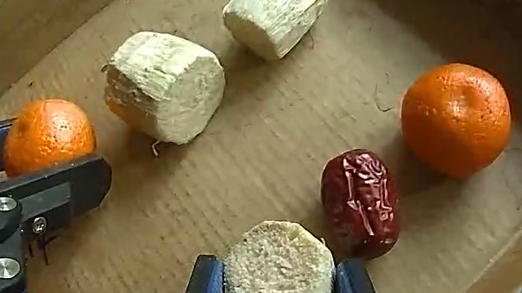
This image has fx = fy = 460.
Q1. Cutting the print down the middle and keeping only the right piece, would you still have most of the orange at column 453, row 110?
A1. yes

Q2. Sweeping your eyes across from the left edge, would the orange at column 453, row 110 be seen before or after the midpoint?
A2. after

Q3. If you were moving the dark red date at column 357, row 185 instead, would you move it right or left, as the camera sees it, to put it dead centre?
A3. left

Q4. For a narrow frame that holds only half the photo, left or right, which half should go in so the dark red date at column 357, row 185 is excluded?
A4. left

